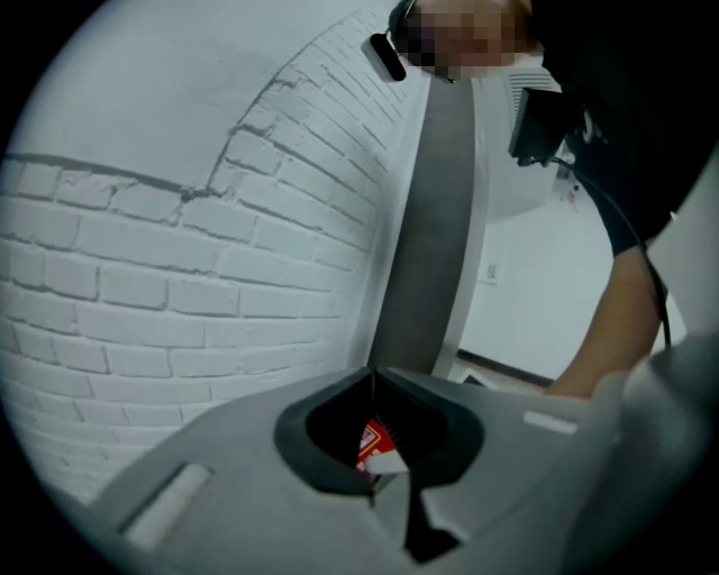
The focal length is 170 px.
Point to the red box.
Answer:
(376, 444)

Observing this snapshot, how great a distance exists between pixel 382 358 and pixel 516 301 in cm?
272.0

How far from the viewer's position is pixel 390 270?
49.7cm

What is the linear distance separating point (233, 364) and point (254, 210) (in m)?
0.283

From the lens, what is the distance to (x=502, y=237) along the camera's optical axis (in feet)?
7.275

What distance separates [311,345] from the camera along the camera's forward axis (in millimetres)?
390

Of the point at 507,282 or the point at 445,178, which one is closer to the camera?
the point at 445,178

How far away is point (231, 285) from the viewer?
0.241 m

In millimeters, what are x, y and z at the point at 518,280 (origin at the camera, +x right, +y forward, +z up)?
(2359, 2021, 78)

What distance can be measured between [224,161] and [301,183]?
14.2 centimetres

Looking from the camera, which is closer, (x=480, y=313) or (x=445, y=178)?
(x=445, y=178)

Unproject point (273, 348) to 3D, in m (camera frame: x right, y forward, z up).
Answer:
(-0.184, 0.318, -0.132)

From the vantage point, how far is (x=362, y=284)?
472 mm

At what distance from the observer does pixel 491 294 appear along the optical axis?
2.284 meters

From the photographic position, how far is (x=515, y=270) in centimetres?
206.9

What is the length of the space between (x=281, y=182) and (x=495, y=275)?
3017 mm

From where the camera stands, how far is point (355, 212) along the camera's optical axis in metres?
0.398

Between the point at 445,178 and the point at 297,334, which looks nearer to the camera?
the point at 297,334
